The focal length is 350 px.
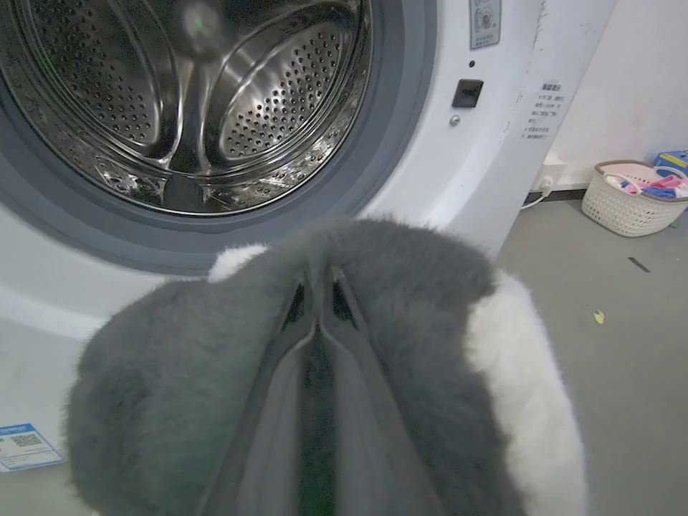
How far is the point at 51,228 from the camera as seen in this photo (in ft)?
0.94

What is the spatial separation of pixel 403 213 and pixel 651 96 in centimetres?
128.1

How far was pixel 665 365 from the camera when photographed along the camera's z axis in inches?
31.37

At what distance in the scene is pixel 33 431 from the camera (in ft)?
1.26

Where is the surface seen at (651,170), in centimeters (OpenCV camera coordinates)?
(111.2, -31.5, 130.8)

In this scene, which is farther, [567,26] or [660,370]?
[660,370]

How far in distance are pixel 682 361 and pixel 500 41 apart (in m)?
0.92

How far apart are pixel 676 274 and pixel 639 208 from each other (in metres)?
0.23

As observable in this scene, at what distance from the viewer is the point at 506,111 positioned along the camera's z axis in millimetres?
343

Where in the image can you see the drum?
(178, 101)

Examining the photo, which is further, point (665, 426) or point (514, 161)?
point (665, 426)

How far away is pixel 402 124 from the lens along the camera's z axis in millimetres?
333

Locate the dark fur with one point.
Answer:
(185, 387)

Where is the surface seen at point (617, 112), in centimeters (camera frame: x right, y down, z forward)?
(86.2, -45.9, 114.6)

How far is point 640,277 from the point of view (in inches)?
41.08

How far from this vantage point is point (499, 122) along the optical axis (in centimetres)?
35.0

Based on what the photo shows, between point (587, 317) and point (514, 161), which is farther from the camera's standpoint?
point (587, 317)

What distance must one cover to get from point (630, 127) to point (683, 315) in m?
0.65

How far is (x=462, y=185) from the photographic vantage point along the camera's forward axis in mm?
384
